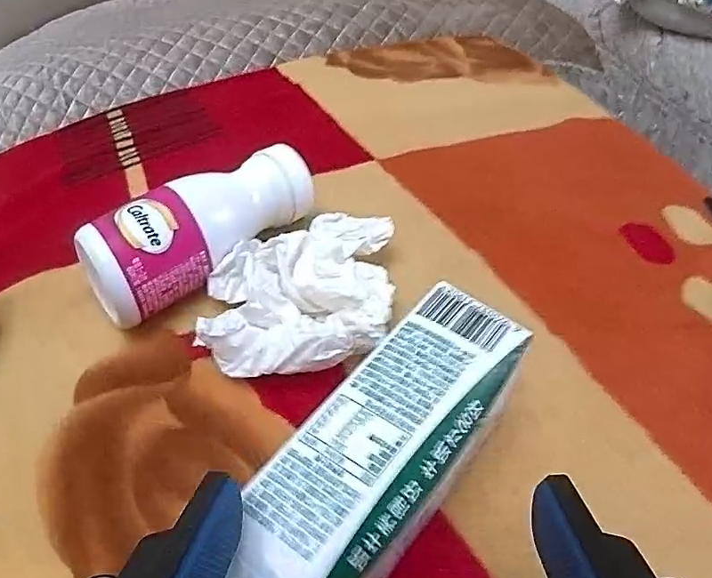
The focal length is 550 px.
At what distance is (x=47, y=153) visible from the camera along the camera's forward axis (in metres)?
0.360

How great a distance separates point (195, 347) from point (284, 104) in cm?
21.8

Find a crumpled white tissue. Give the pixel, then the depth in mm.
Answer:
[305,297], 208 mm

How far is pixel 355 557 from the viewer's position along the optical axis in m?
0.114

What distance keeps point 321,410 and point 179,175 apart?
228mm

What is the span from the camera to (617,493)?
16.5cm

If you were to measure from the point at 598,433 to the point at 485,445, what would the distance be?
0.144 feet

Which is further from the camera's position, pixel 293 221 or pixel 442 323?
pixel 293 221

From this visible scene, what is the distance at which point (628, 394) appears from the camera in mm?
193

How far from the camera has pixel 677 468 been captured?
168 mm

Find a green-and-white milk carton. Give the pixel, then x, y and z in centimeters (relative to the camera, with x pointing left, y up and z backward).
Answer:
[385,475], at (-0.7, -4.4, -12.5)

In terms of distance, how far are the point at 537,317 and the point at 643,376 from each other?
52 millimetres

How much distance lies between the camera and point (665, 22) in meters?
0.864

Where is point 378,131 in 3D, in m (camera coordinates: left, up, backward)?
(-0.013, 0.100, -0.337)

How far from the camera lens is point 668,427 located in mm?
181

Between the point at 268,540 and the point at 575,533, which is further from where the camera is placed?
the point at 268,540

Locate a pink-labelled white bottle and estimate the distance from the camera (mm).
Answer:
[190,244], 218 mm

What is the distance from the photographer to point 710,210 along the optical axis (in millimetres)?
275

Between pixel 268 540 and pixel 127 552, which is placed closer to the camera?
pixel 268 540

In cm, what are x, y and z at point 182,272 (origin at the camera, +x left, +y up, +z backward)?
(7.1, 0.8, -21.9)
